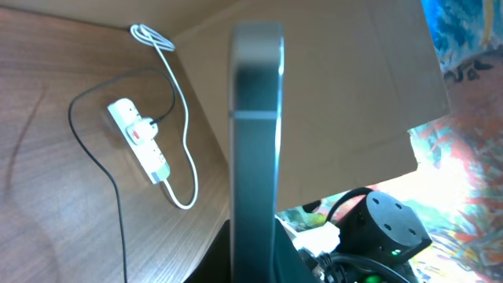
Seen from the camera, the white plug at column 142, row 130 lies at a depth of 544 millimetres.
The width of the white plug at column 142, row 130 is 63 millimetres.
